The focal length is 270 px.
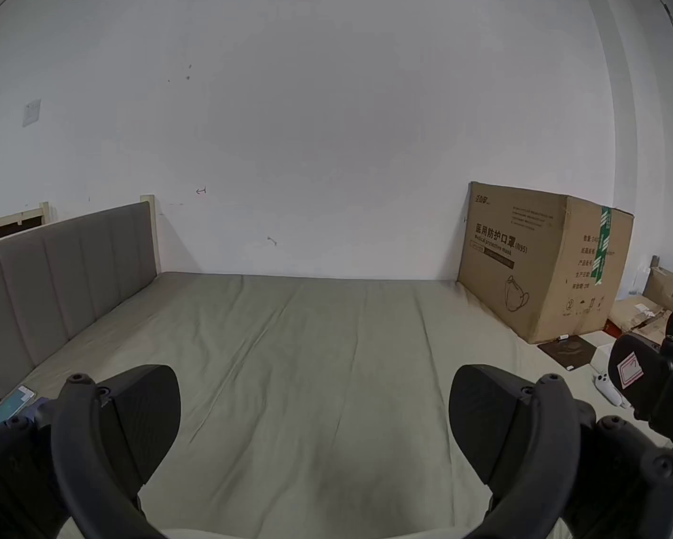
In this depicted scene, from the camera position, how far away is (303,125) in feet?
3.349

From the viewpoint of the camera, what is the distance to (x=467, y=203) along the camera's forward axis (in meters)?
1.191

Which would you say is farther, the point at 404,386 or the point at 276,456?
the point at 404,386

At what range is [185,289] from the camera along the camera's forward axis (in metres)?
0.986

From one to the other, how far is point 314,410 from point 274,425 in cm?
8.9

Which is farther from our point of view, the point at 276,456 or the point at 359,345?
the point at 359,345

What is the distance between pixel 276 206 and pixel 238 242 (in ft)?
0.781

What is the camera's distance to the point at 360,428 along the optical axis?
473 mm

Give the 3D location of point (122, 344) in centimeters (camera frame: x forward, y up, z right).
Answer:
(59.4, -23.0, -60.3)

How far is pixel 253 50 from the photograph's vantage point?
87.5 cm

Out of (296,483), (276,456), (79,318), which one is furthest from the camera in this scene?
(79,318)

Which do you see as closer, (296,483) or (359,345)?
(296,483)

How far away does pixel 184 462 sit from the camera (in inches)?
13.34

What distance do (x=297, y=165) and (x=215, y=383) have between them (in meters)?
0.893

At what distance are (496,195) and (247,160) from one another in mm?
1062

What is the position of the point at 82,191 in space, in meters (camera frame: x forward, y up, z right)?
(0.974, 0.391, -1.360)

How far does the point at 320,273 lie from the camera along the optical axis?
1239mm

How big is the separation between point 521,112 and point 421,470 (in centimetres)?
155.7

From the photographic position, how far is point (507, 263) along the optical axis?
91.5 cm

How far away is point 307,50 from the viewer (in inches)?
35.49

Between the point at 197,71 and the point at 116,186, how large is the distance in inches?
27.23

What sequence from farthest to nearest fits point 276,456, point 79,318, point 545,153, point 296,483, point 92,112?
point 545,153
point 92,112
point 79,318
point 276,456
point 296,483

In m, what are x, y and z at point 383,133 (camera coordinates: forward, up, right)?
(1.058, 0.582, 0.213)
